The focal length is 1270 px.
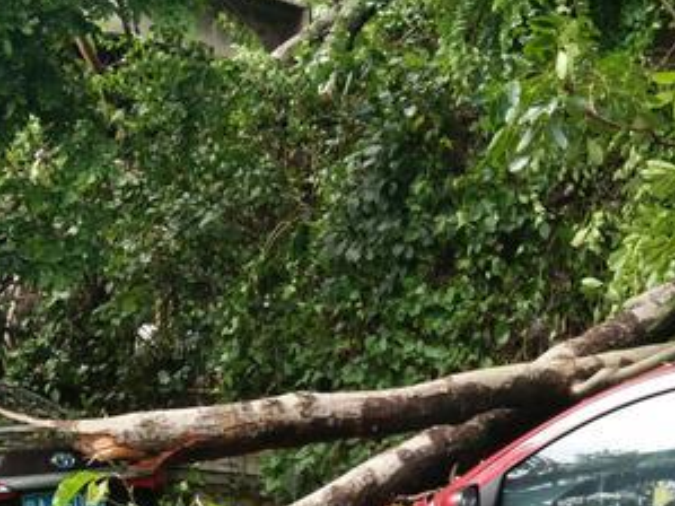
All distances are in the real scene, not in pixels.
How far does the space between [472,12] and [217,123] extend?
199cm

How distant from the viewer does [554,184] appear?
7771 millimetres

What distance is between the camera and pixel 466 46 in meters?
8.72

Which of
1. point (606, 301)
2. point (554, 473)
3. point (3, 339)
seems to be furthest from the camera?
point (3, 339)

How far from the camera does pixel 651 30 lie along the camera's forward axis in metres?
8.34

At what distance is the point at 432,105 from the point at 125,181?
8.05 ft

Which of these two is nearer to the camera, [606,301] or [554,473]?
[554,473]

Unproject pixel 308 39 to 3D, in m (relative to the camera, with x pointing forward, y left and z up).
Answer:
(10.72, 0.24, 1.78)

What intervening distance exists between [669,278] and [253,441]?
107 inches

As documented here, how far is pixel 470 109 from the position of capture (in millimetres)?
8385

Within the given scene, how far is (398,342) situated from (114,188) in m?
2.58

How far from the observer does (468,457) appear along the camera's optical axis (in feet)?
18.5

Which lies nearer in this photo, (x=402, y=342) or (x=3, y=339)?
(x=402, y=342)

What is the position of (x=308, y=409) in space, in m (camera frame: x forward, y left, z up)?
(4.63, 0.11, -0.57)

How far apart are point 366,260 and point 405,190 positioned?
1.75 feet

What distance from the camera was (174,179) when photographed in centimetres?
955

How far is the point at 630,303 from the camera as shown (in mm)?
6632

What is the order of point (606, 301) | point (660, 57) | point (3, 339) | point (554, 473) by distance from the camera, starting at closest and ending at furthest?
point (554, 473), point (606, 301), point (660, 57), point (3, 339)

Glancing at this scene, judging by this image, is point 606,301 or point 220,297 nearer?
point 606,301

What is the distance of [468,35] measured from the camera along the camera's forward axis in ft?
30.0

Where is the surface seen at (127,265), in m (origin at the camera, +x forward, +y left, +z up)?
(9.80, 1.60, -0.10)

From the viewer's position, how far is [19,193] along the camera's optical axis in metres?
8.18

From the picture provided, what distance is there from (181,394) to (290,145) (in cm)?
215
